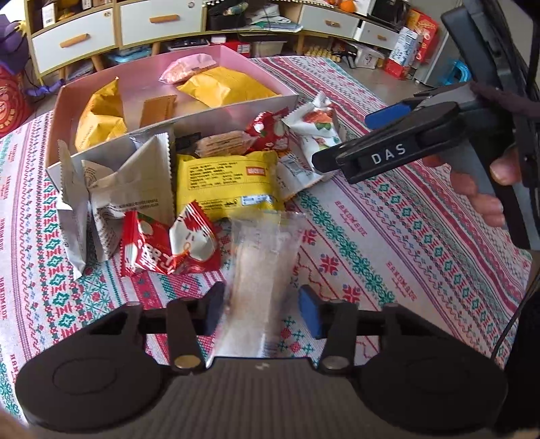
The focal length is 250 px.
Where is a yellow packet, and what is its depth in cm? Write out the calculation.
Location: (226, 182)
Opposite edges: (177, 190), (278, 183)
Size in pixels = sqrt((278 - 177)^2 + (190 - 183)^2) = 101 px
Actual size: about 7.4 cm
Depth = focal length * actual size / size in pixels = 250 * 7.4 / 101 = 18.3 cm
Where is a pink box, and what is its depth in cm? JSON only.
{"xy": [140, 73], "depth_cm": 27.8}
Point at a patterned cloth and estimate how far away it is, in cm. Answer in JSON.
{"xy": [388, 243], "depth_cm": 20.4}
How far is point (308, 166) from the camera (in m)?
0.227
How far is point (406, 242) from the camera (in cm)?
20.8
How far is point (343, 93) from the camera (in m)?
0.370
